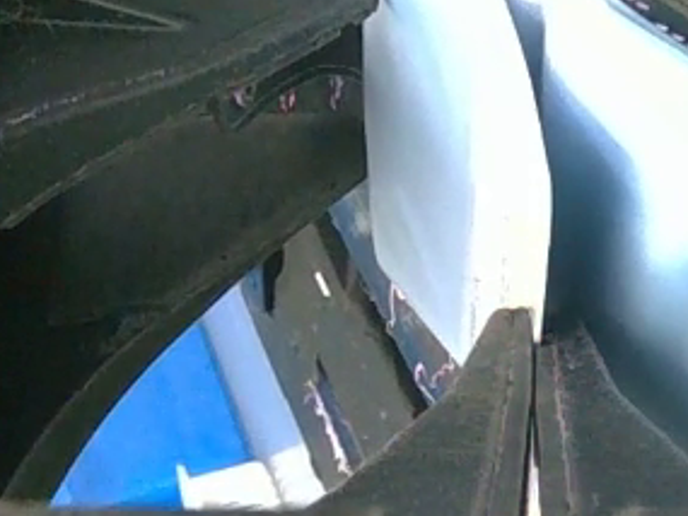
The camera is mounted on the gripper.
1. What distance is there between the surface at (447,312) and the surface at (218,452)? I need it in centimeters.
Looks like 42.6 cm.
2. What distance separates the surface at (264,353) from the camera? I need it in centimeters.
It's about 48.8 cm away.
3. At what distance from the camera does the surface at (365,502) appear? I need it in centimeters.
About 8.3 cm.
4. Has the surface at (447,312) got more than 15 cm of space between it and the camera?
yes
